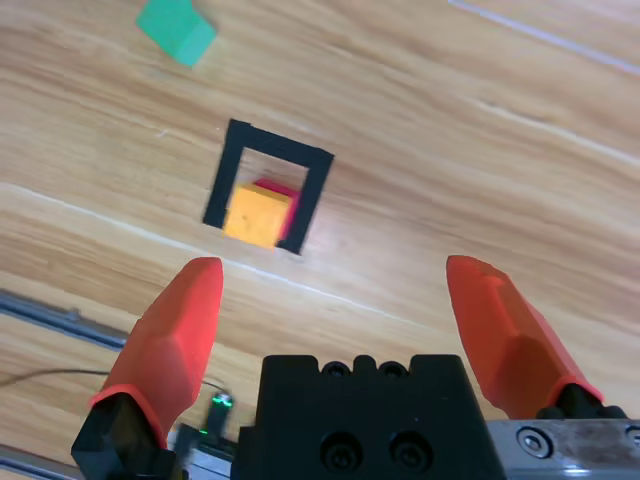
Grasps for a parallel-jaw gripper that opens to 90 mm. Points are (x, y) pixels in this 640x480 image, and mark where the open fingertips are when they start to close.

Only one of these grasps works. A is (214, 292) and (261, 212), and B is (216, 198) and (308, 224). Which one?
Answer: B

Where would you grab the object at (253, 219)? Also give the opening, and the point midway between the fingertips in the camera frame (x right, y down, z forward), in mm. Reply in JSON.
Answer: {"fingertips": [[226, 199], [298, 226]], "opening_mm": 63, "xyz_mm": [-48, -30, 328]}

